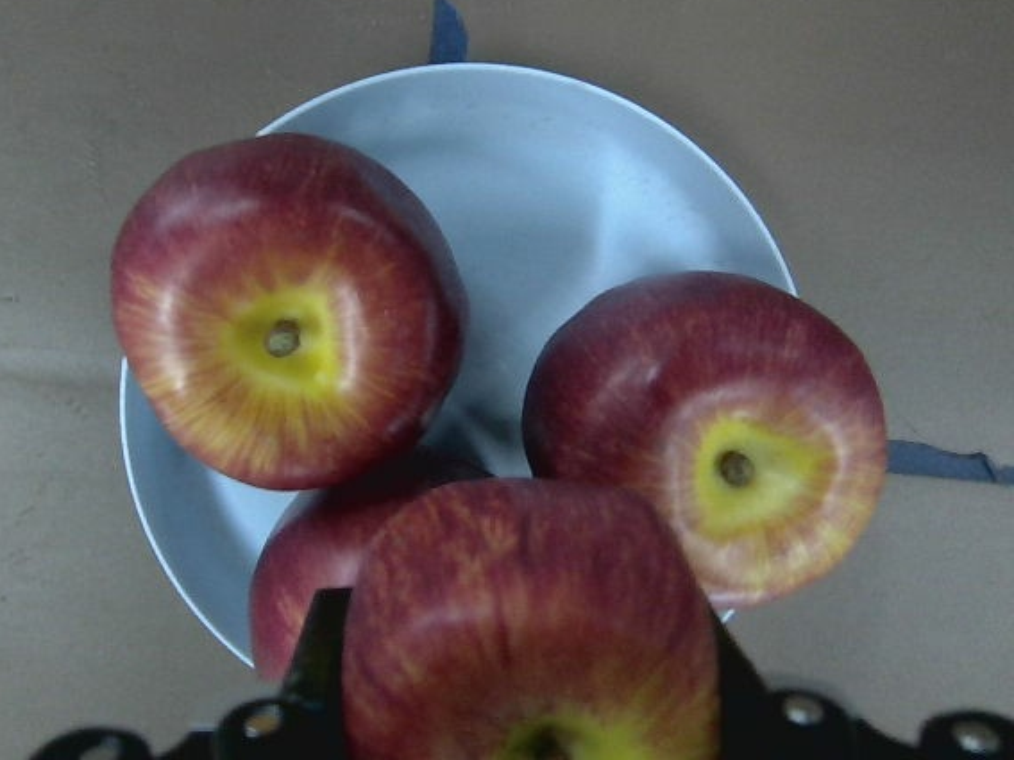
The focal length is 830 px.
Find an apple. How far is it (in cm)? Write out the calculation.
Pixel: (288, 294)
Opposite edges: (209, 148), (369, 467)
Span in pixels = sqrt((369 - 209)^2 + (467 - 148)^2) = 357 px
True span ≈ 7.4 cm
Depth = focal length * true span / span in pixels = 830 * 7.4 / 357 = 17.2 cm
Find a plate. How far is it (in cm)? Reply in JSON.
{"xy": [562, 192], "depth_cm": 22.4}
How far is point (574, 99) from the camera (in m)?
0.209
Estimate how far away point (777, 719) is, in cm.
11.7
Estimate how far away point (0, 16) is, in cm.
21.7
